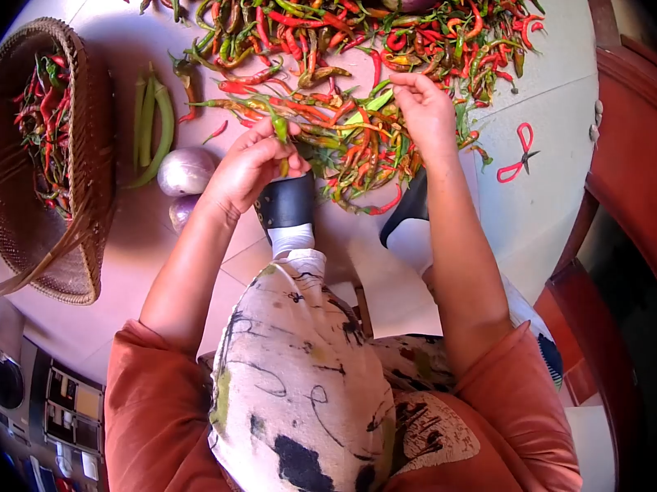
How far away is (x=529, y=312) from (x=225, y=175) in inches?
17.56

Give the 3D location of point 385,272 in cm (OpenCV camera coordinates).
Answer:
(50.0, 23.4, 217.9)

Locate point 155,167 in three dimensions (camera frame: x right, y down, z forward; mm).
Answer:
(-267, -120, 309)

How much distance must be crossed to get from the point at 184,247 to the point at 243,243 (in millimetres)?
252

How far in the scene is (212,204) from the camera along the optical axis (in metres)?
0.248

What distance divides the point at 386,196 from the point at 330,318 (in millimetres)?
384

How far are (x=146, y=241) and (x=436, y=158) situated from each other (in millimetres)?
540

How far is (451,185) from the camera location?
9.81 inches

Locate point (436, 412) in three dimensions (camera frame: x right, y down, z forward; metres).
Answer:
(0.091, 0.142, 0.166)

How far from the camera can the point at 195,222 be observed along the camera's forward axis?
0.804 feet

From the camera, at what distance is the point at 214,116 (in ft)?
1.015

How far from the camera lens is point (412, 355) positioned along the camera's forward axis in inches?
14.54

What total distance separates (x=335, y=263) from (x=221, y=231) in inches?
18.14

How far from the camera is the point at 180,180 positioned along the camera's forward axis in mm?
299

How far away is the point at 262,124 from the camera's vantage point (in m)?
0.263

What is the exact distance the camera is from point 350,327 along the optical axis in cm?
19.2

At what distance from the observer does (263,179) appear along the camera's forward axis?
0.300 meters
